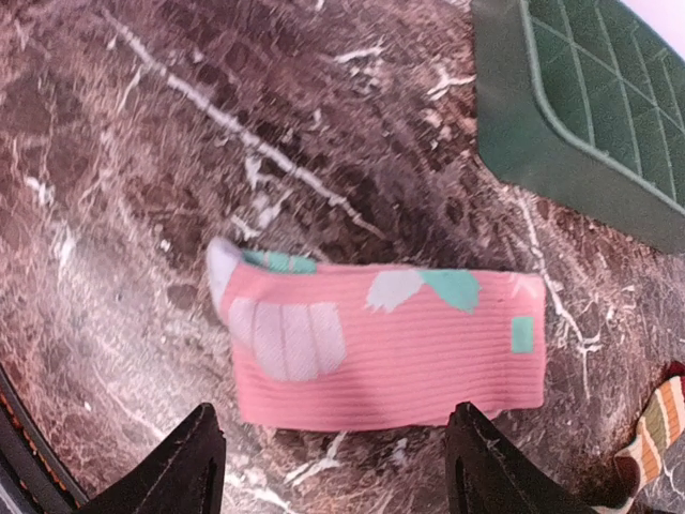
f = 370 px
For the pink sock, the width is 8.7 cm.
The green divided tray @ x=581, y=86 lies at a distance from the pink sock @ x=344, y=347 of about 23.7 cm.
